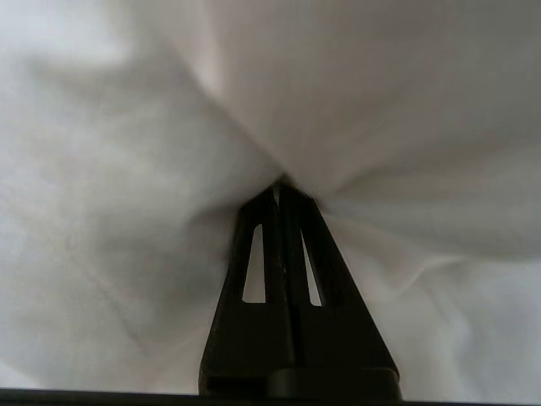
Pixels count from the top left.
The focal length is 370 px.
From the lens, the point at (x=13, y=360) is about 15 cm away.
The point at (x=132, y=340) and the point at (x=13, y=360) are 6 cm apart.
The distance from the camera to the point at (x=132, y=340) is 15 cm.
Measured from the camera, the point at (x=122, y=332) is 15 cm away.
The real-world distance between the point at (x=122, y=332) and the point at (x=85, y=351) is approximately 2 cm.
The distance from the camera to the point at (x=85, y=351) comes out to 15 cm.
